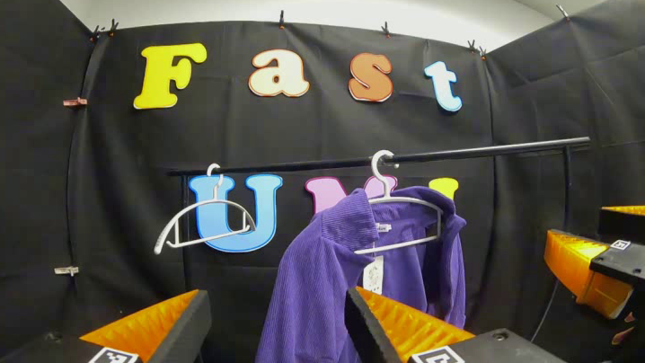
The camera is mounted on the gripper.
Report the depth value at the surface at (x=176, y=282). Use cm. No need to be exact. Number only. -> 92
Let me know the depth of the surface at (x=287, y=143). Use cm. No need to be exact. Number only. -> 104
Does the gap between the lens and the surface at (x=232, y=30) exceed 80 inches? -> no
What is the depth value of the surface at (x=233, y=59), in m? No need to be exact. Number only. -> 1.01
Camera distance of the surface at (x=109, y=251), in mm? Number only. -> 839
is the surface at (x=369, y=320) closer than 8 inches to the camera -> yes
